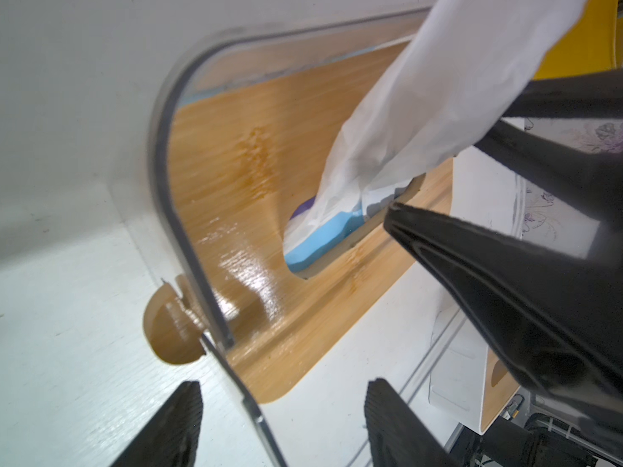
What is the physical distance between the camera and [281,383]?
0.378 feet

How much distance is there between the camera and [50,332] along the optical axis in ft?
0.380

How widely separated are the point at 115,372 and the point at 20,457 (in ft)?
0.147

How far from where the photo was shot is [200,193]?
0.078 metres

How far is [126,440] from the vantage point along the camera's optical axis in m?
0.142

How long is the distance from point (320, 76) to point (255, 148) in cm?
3.6

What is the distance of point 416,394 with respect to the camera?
0.358 m

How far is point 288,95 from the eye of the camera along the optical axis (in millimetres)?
92

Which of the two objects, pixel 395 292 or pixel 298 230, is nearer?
pixel 298 230

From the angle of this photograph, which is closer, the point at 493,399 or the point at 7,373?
the point at 7,373

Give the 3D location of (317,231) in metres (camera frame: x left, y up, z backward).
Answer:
(-0.002, 0.001, -0.122)

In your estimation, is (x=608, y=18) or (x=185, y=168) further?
(x=608, y=18)

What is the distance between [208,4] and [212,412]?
8.78 inches

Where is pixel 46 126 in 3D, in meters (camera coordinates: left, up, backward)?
(0.111, 0.042, -0.108)

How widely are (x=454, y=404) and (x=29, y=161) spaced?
44.0 centimetres

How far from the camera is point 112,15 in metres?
0.120

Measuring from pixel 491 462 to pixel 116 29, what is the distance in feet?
2.167

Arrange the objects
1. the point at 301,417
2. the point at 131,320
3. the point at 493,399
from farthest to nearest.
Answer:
the point at 493,399, the point at 301,417, the point at 131,320

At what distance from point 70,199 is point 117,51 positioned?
67mm

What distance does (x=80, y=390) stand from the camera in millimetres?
126

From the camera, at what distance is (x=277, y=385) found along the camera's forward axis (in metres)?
0.114

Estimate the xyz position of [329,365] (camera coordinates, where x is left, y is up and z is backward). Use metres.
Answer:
(-0.014, -0.105, -0.244)

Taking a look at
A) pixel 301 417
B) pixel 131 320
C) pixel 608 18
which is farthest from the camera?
pixel 608 18
